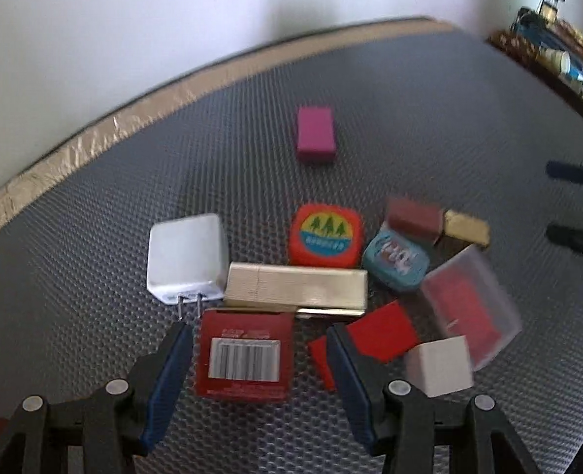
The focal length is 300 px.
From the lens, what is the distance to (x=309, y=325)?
18.2cm

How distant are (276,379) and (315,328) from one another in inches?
2.44

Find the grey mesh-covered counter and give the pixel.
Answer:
(66, 302)

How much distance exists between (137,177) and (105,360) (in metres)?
0.161

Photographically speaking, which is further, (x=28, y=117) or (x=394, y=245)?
(x=28, y=117)

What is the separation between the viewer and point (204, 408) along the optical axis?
0.514ft

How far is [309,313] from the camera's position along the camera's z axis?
0.173 metres

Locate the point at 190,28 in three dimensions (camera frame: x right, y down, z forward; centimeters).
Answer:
(-11.7, -26.1, 29.7)

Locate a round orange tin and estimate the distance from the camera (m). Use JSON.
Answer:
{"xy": [325, 234], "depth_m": 0.193}

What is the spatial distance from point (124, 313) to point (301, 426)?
0.140m

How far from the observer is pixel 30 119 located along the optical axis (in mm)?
242

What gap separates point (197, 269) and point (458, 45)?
0.555m

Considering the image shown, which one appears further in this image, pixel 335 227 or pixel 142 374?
pixel 335 227

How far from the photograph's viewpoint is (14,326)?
173 mm

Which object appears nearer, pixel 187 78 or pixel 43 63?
pixel 43 63

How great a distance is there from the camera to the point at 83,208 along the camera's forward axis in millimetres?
231

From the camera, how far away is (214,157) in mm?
254

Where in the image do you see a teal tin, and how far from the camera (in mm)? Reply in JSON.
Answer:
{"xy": [397, 261], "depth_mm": 180}

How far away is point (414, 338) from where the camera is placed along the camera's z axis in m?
0.159

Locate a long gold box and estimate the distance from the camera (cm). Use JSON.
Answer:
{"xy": [296, 287], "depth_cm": 17.4}

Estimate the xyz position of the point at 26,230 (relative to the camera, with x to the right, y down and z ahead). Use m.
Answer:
(-0.267, -0.009, 0.221)
